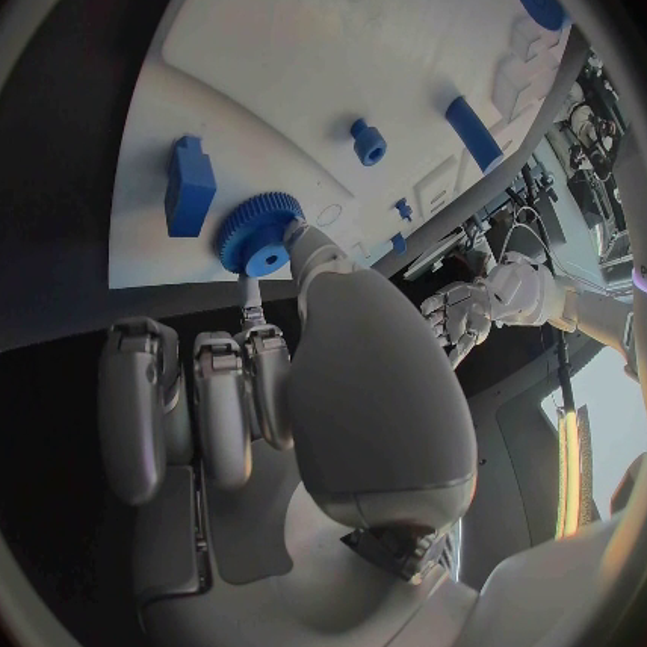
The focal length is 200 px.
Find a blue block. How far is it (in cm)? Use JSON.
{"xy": [192, 188], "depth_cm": 5.4}
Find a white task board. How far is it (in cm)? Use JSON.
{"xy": [298, 89], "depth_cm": 5.5}
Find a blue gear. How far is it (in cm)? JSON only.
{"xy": [250, 238], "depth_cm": 11.8}
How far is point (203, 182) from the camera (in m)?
0.056
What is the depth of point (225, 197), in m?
0.093
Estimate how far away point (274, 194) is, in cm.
10.8
